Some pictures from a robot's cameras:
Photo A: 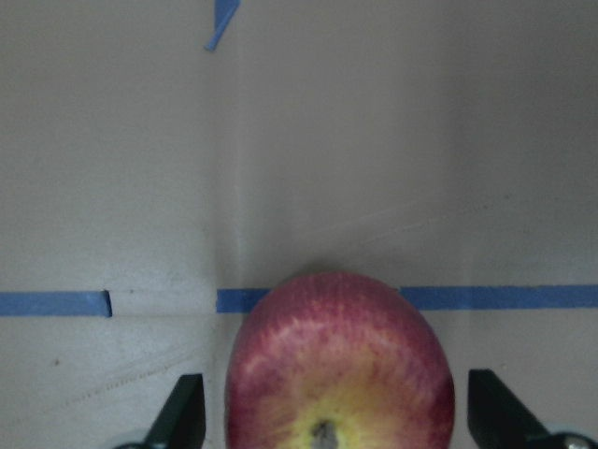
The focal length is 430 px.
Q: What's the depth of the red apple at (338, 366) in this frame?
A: From where the picture was taken, the red apple at (338, 366) is about 11.5 cm away.
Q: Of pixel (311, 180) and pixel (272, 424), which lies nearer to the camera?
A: Of pixel (272, 424) and pixel (311, 180), the one nearer the lens is pixel (272, 424).
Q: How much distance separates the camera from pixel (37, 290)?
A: Pixel (37, 290) lies at roughly 17.4 cm from the camera.
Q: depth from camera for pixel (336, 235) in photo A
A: The camera's distance to pixel (336, 235) in photo A comes out to 17.8 cm.
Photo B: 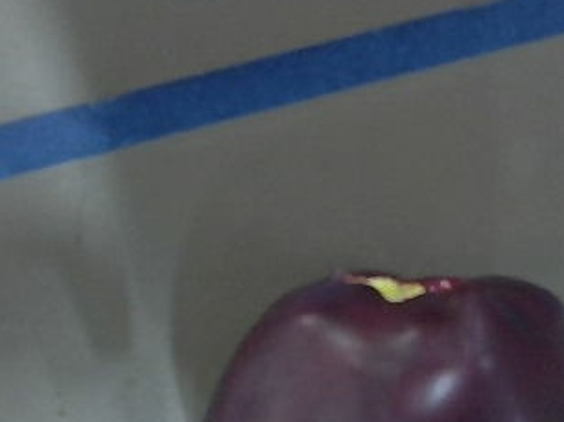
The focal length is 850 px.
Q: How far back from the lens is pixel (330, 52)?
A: Relative to the camera, pixel (330, 52) sits at a depth of 16.5 cm.
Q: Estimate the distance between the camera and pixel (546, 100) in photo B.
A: Looking through the camera, pixel (546, 100) in photo B is about 17.3 cm away.
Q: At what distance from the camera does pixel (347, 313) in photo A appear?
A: Pixel (347, 313) in photo A is at a depth of 12.1 cm.
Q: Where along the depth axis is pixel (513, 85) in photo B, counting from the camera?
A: Pixel (513, 85) in photo B lies at roughly 17.1 cm from the camera.
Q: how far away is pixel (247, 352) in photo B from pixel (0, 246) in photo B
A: A straight line from pixel (0, 246) in photo B to pixel (247, 352) in photo B would be 5.3 cm long.
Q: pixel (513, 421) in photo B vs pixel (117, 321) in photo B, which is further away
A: As for pixel (513, 421) in photo B and pixel (117, 321) in photo B, the farther away is pixel (117, 321) in photo B.
